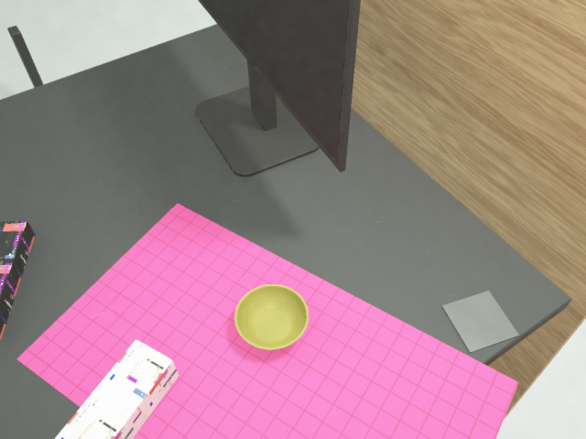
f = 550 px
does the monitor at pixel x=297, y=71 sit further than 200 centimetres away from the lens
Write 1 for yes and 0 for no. 0
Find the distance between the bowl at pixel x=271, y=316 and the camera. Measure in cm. Approx. 75.5 centimetres
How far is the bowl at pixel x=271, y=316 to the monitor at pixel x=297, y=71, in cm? Approx. 33.5 centimetres
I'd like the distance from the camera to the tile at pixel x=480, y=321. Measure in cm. Approx. 74.9 centimetres
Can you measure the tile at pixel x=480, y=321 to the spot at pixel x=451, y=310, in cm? Approx. 4.0 centimetres
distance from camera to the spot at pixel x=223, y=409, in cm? Approx. 67.8 centimetres
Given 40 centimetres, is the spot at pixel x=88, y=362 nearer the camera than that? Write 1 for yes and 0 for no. 0
